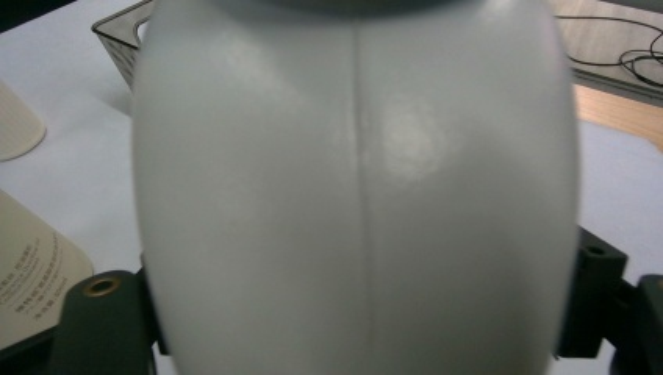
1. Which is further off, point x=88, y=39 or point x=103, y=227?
point x=88, y=39
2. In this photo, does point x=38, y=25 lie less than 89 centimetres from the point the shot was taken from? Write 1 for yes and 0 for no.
1
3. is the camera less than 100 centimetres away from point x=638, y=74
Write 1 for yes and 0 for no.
0
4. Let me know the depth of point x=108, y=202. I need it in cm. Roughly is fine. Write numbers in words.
twenty-seven centimetres
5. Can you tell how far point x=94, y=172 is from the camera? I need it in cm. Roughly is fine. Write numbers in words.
twenty-nine centimetres
